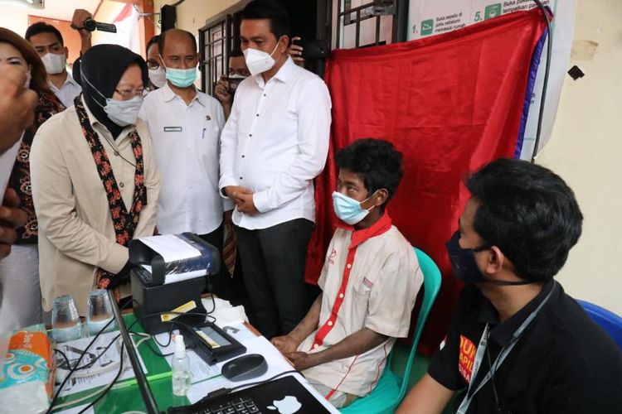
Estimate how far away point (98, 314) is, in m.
1.23
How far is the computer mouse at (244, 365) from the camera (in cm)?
100.5
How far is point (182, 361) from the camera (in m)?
0.96
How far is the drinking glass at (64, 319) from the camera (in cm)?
117.0
